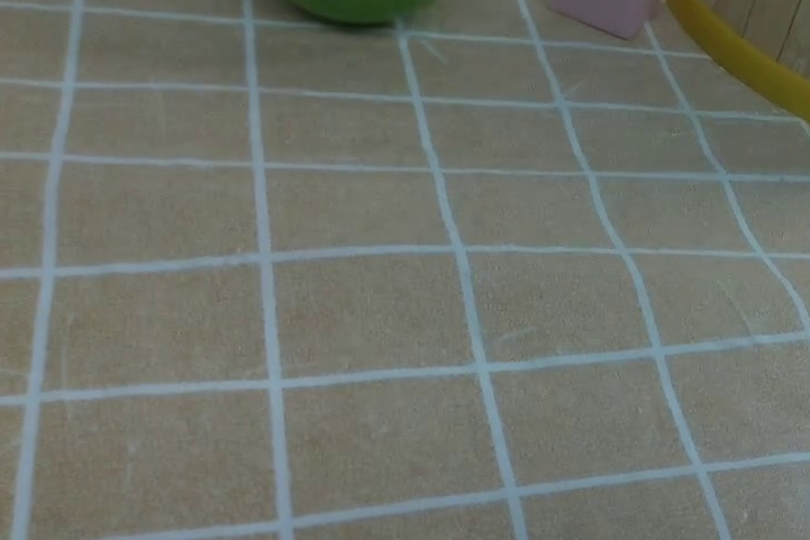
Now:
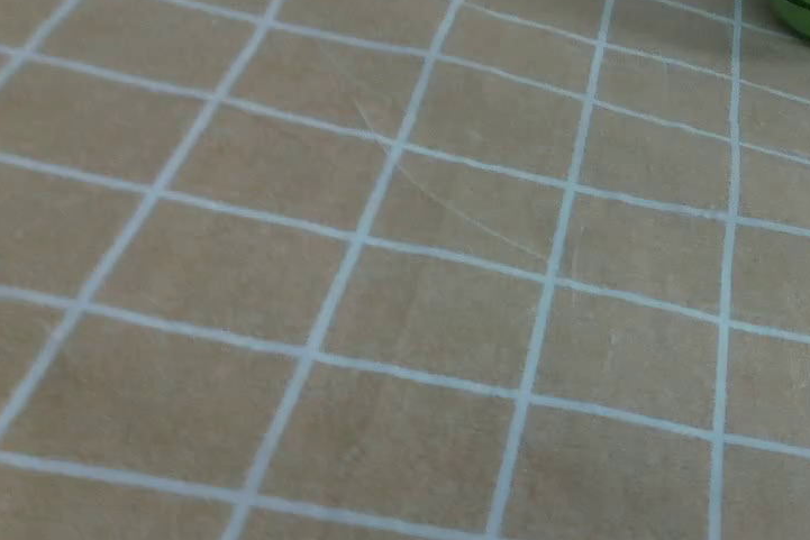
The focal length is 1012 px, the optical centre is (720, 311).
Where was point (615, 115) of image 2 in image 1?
[95, 168]
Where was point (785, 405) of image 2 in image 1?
[367, 459]
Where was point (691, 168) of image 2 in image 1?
[209, 210]
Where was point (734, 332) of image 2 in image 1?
[289, 393]
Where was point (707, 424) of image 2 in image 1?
[269, 514]
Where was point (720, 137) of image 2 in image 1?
[239, 164]
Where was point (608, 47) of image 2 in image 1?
[79, 87]
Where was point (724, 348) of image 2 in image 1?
[278, 416]
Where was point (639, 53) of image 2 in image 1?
[123, 85]
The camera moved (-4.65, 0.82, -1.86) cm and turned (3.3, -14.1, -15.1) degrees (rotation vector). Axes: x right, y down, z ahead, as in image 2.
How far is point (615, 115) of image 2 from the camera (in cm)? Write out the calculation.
In image 1: (95, 168)
Lens distortion: small
Corrected for the turn = (95, 168) rotated by (-3.3, 14.1, 15.1) degrees = (444, 129)
Shift in x = 444 - 615 = -171 px
Pixels from centre = 444 - 720 = -276 px
Depth = (focal length × move right - pixels from centre × move ahead) / shift = (1012 × (-4.65) - (-276) × (-1.86)) / (-171) = (-4705.8 - 513.36) / (-171) = -5219.16 / (-171) = 30.5 cm
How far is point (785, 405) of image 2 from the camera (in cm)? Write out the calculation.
In image 1: (367, 459)
Lens distortion: small
Corrected for the turn = (367, 459) rotated by (-3.3, 14.1, 15.1) degrees = (593, 448)
Shift in x = 593 - 785 = -192 px
Pixels from centre = 593 - 720 = -127 px
Depth = (focal length × move right - pixels from centre × move ahead) / shift = (1012 × (-4.65) - (-127) × (-1.86)) / (-192) = (-4705.8 - 236.22) / (-192) = -4942.02 / (-192) = 25.7 cm
